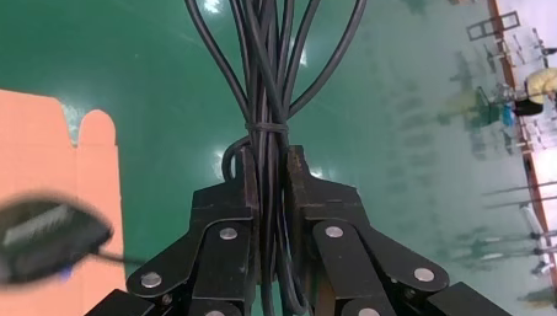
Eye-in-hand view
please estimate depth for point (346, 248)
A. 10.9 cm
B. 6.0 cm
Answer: A
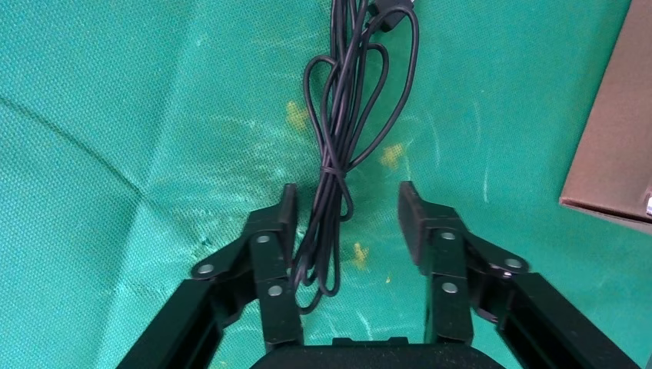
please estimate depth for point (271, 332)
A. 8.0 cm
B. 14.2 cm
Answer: A
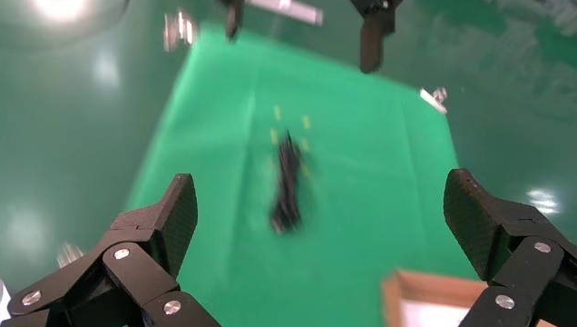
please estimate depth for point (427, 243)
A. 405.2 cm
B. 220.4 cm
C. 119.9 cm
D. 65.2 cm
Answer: D
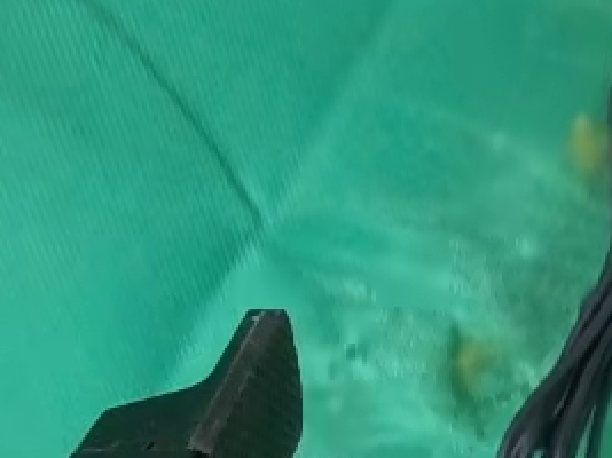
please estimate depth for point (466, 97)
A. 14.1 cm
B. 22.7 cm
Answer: B
